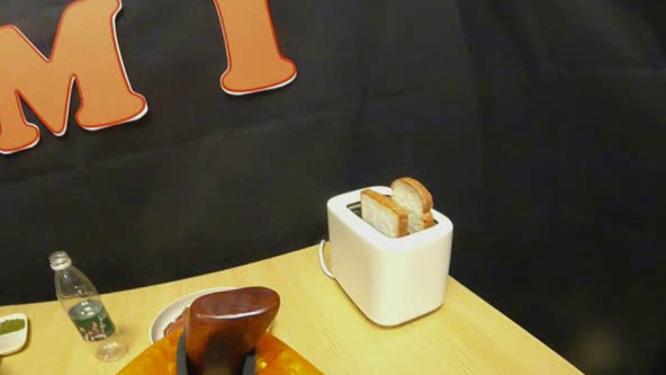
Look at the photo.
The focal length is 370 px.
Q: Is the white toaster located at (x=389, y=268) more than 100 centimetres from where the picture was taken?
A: no
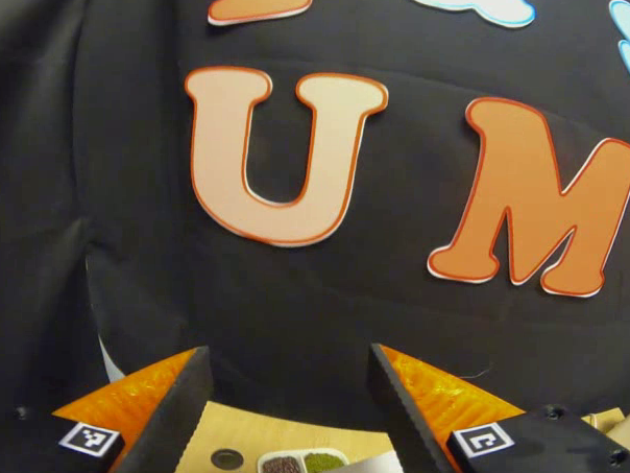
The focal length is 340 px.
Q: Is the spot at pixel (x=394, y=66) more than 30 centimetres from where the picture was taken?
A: yes
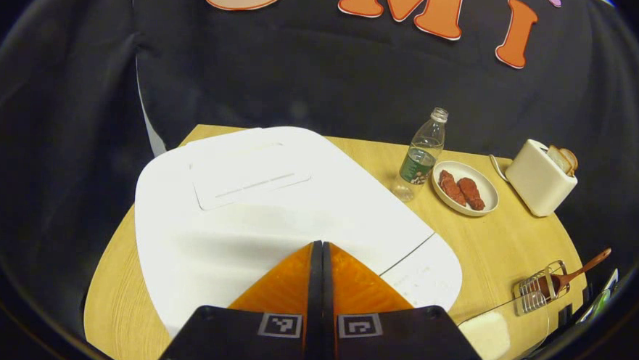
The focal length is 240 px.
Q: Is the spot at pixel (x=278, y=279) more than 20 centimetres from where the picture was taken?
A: no
